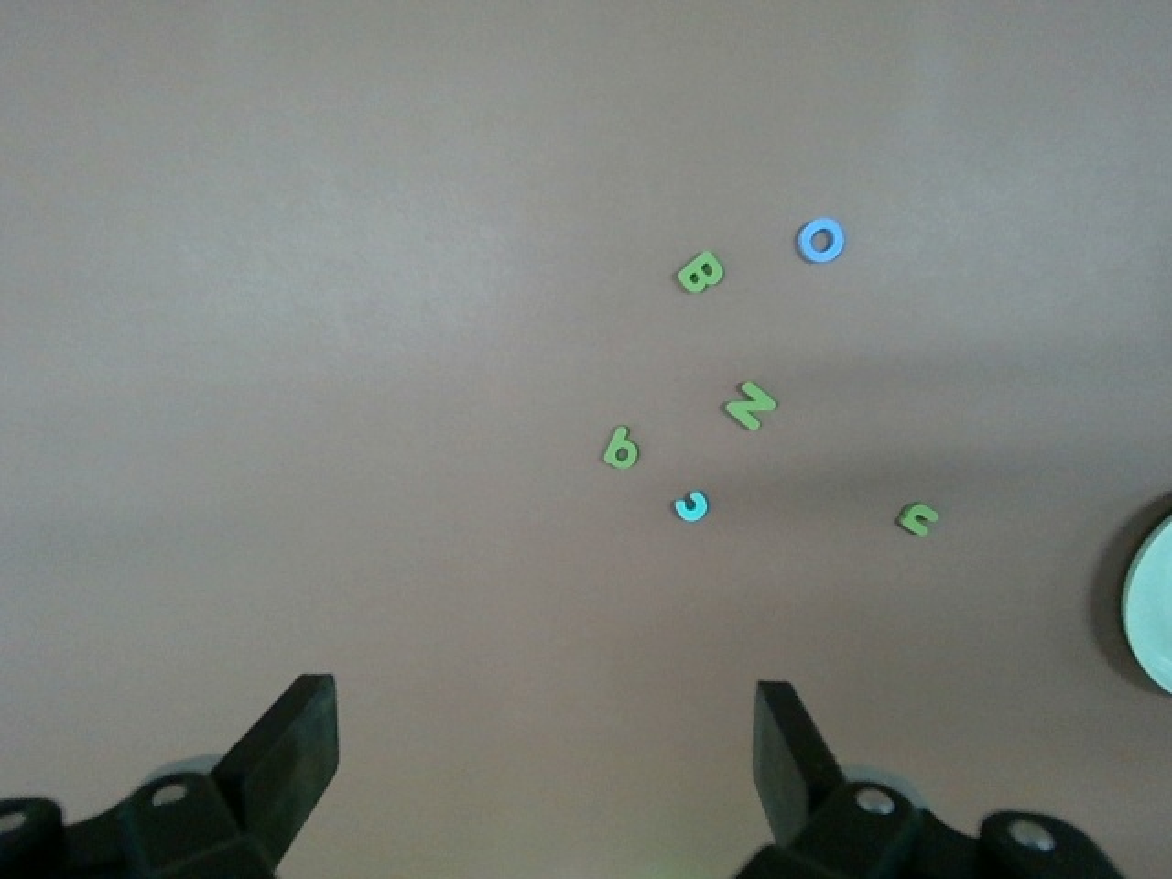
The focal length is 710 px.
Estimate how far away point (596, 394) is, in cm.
58.2
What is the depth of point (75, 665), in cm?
63.4
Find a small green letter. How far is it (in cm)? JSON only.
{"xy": [702, 273], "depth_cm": 55.7}
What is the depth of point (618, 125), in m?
0.544
